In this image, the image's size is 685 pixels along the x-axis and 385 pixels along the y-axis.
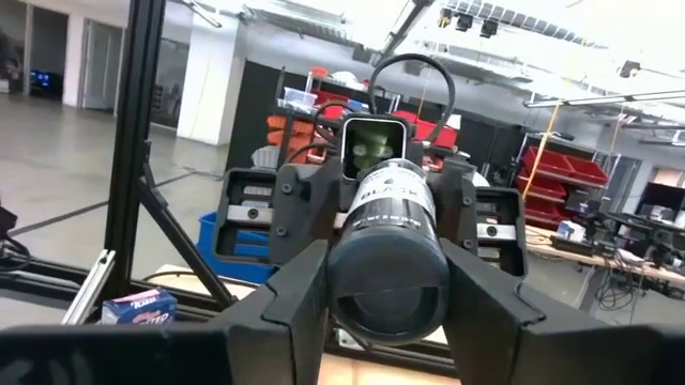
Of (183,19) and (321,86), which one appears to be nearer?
(321,86)

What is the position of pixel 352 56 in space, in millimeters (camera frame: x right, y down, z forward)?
(103, -2025, 5052)

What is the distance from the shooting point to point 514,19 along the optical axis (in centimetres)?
385.8

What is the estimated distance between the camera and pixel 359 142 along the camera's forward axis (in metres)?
0.245

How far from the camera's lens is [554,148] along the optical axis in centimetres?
480.5

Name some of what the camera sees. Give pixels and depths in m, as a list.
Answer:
- small dark bottle (387, 246): 0.089 m

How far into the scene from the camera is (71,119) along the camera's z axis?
5199 millimetres

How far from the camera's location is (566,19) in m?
3.769

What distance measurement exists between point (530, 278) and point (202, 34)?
539.8 centimetres

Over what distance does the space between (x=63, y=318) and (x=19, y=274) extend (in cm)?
14.3

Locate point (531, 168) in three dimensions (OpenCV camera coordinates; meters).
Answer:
(2.388, -0.341, 4.439)

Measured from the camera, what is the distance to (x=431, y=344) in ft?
2.197

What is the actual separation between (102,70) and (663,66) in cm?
773.8

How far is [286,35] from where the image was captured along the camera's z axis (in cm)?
509.1

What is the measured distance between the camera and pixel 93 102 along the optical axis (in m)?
5.485

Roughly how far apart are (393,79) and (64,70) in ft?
16.413

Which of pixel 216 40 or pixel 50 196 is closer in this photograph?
pixel 50 196

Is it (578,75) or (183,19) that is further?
(183,19)
